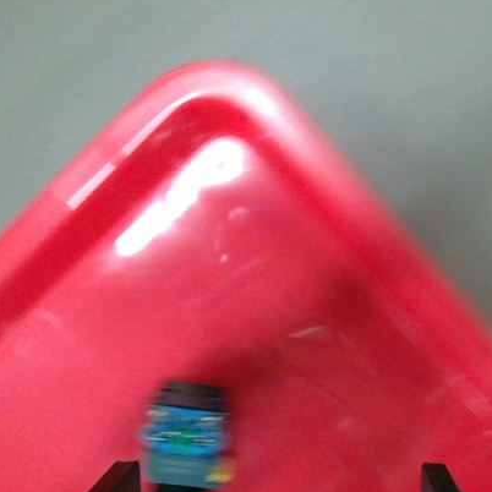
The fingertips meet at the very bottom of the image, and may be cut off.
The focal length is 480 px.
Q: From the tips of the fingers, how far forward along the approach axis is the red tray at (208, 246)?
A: 6.1 centimeters from the fingertips.
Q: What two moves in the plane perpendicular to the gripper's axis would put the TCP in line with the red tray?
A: Shift 3.7 centimeters to the left and 7.9 centimeters up.
